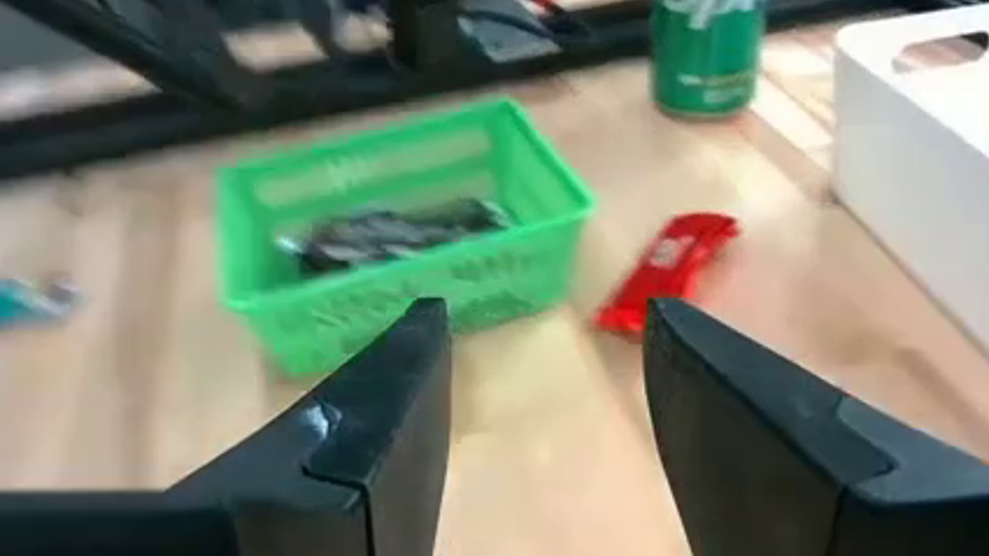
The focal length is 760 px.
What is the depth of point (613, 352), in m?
0.320
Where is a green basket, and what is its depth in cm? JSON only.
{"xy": [475, 152], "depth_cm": 40.0}
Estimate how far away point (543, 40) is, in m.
0.532
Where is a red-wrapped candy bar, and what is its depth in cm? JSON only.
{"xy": [692, 238], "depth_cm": 34.9}
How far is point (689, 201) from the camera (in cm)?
40.2
